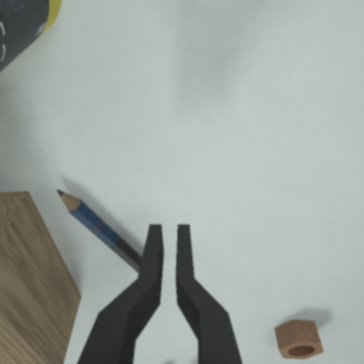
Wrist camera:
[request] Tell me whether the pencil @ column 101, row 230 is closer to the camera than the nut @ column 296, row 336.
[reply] yep
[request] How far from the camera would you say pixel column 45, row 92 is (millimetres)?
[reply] ~150mm
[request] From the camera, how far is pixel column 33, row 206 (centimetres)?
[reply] ~20cm
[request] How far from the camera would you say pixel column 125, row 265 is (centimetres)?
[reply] ~24cm
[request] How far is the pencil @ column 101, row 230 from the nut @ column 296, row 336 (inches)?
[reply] ~8in
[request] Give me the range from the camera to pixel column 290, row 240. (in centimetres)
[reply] ~22cm
